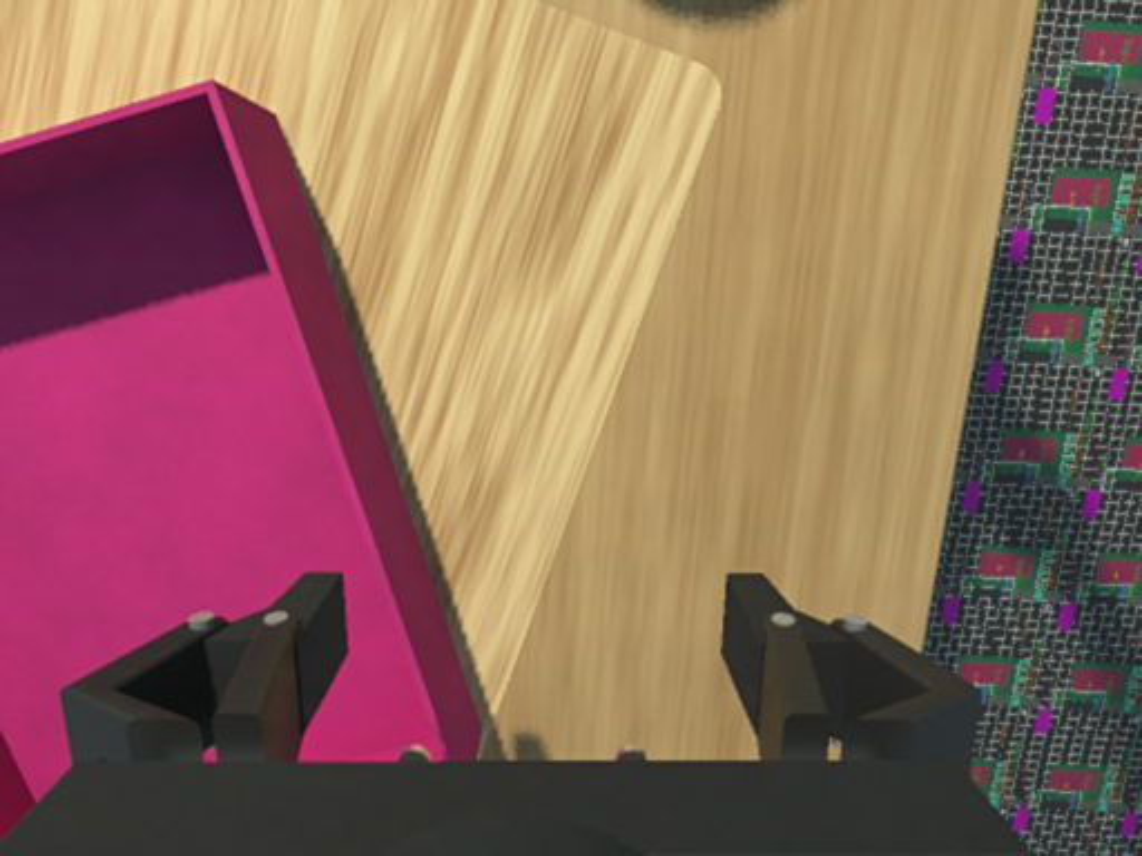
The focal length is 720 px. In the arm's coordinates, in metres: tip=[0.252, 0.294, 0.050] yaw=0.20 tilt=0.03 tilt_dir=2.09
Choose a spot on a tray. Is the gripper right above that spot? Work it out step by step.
Tray: pixel (192, 431)
Going straight down, the gripper lands at: (545, 500)
Offset right in the picture ~ -0.127 m
Offset up in the picture ~ 0.025 m
Picture right, in the arm's axes = (cos(yaw), sin(yaw)) = (cos(0.20), sin(0.20)) = (0.980, 0.199)
Picture up, in the arm's axes = (-sin(yaw), cos(yaw)) = (-0.199, 0.980)
Move = offset right * picture right + offset up * picture up = -0.127 * (0.980, 0.199) + 0.025 * (-0.199, 0.980) = (-0.129, -0.001) m
Target = tip + move = (0.252, 0.294) + (-0.129, -0.001) = (0.123, 0.293) m
Distance to move = sqrt((-0.129)**2 + (-0.001)**2) = 0.129 m
Lined up (within 0.02 m)? 0.129 >= 0.02, so no
